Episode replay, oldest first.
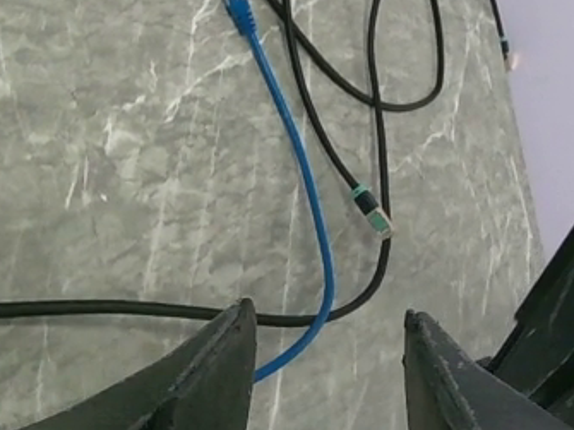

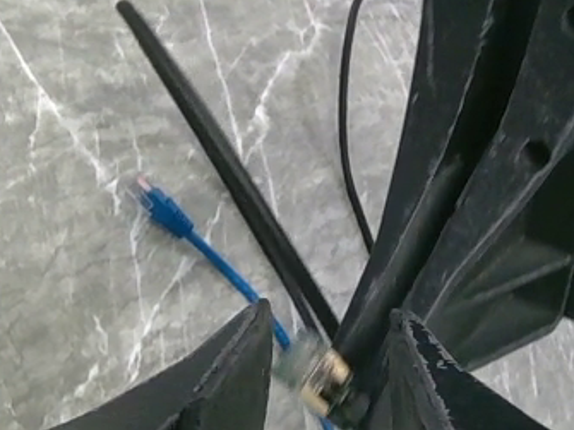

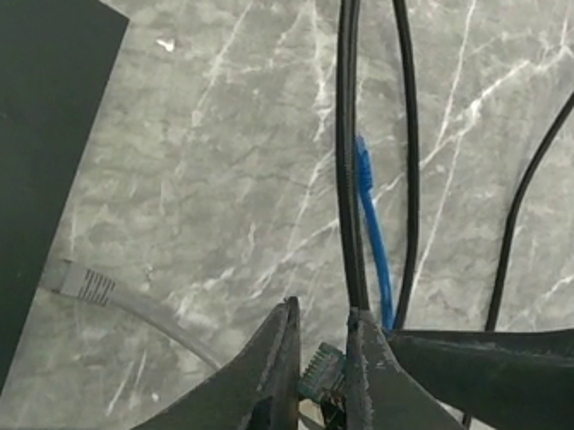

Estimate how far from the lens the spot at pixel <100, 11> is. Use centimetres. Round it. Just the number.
26
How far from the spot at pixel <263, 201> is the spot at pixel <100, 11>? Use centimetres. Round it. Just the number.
12
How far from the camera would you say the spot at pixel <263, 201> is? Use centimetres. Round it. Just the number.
34
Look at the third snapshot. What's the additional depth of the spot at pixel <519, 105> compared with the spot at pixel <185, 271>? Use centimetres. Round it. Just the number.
17
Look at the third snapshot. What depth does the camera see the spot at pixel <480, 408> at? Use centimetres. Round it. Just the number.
17
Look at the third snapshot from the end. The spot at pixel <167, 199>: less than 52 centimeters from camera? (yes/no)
Yes.
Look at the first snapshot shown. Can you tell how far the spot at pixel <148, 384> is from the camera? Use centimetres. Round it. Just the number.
10
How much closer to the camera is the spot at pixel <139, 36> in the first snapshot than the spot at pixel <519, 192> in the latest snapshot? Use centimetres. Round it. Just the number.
8
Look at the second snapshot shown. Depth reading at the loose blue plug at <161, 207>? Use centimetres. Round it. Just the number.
37
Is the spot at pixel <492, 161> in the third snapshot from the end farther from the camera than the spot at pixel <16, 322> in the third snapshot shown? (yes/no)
Yes.
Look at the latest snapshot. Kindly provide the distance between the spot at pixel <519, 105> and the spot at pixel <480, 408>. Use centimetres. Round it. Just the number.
37
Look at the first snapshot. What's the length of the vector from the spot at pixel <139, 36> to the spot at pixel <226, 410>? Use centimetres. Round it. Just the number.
33
